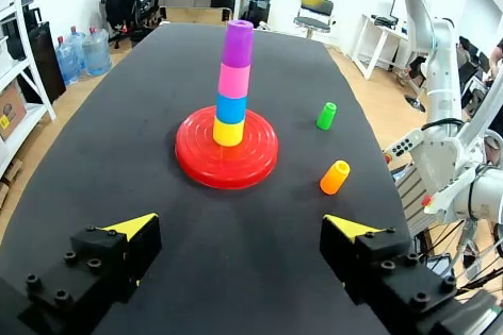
- Would the green cylinder at pixel column 327, row 115 be on the right or left hand side of a person facing the camera head-on?
- left
- Zoomed in at the top of this image and scrolling down, which of the green cylinder at pixel column 327, row 115 or the orange cylinder at pixel column 334, row 179 comes into view first?
- the green cylinder
- If things can only be pushed rightward in the camera's view, which of the purple cylinder at pixel column 237, row 52 or the green cylinder at pixel column 327, row 115 should be pushed to widen the gap between them?
- the green cylinder
- With x increasing to the right across the image, is the x-coordinate of the purple cylinder at pixel column 237, row 52 less than that of the orange cylinder at pixel column 334, row 179?
- yes
- Which way should the wrist shift in the image, right or left, to go from hovering above the pink cylinder at pixel column 232, row 86 to hovering above the orange cylinder at pixel column 334, row 179?
- right
